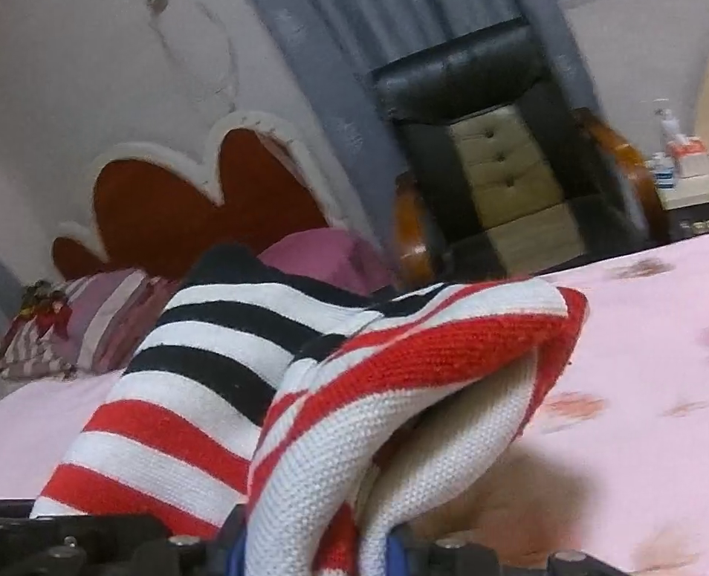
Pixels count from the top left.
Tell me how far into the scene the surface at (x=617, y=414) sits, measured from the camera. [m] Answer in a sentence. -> Relative to the camera, the surface at (x=617, y=414) sits at a depth of 0.298 m.
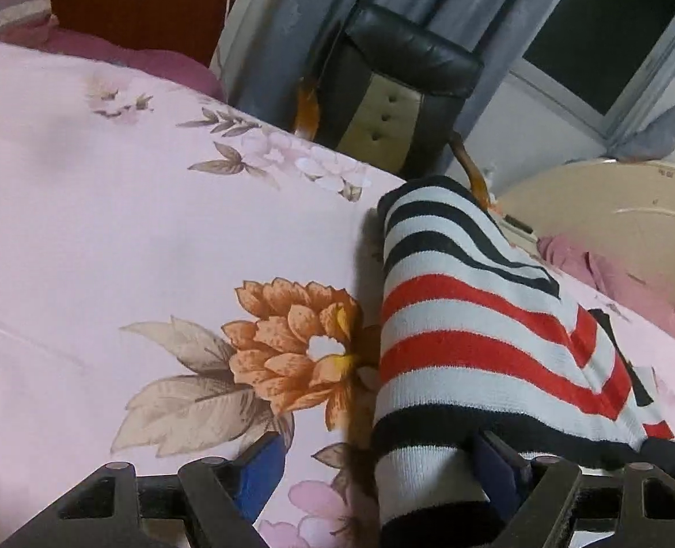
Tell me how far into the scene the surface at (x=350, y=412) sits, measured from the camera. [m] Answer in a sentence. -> Relative to the camera, the surface at (x=350, y=412) sits at a depth of 0.184 m.
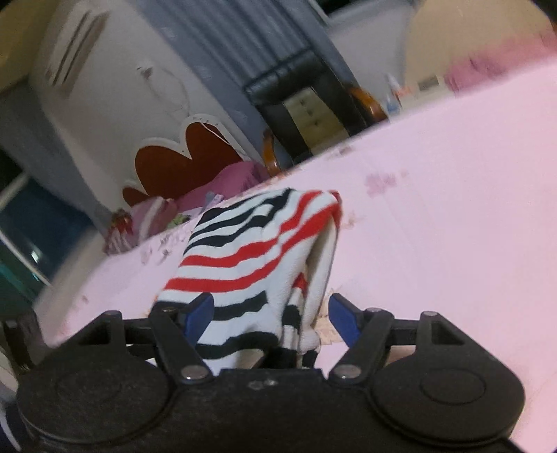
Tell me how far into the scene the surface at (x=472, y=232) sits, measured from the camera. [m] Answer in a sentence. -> Relative to the camera, the surface at (x=472, y=232) sits at a depth of 0.169 m.
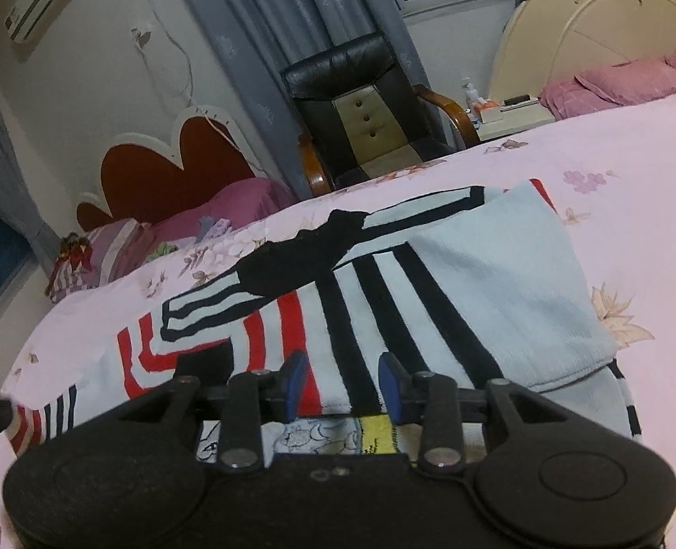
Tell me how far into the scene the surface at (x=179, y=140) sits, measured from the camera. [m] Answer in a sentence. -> Relative to the camera, the surface at (x=179, y=140) sits at a depth of 1.518 m.
